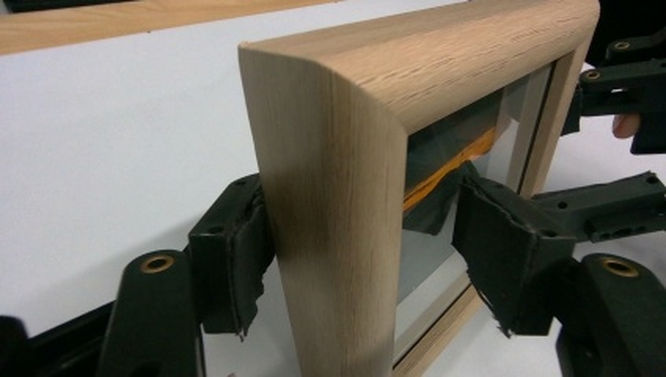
Along the depth axis, pixel <74, 41> lies beyond pixel <395, 250> by 207 millimetres.
Seen from the camera, pixel <165, 247> lies at a depth of 153 millimetres.
The direct distance between pixel <393, 233> and pixel <165, 247> works out to 127 millimetres.
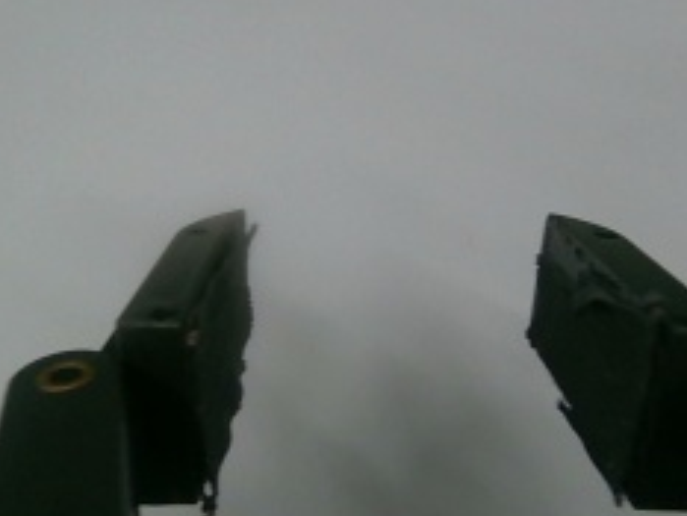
Along the depth axis, pixel <151, 101> lies beyond pixel <257, 473> by 64 millimetres.
Seen from the camera, pixel <89, 157> lies at a depth of 188 millimetres.
The direct distance between pixel <151, 101> and pixel <89, 157> works out to 29 millimetres.
